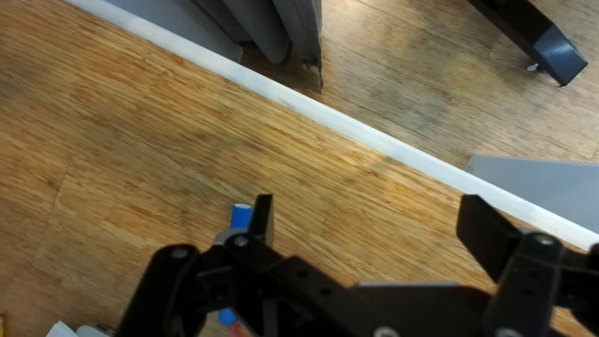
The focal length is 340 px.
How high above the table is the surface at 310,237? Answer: 0 millimetres.
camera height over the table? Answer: 328 millimetres.
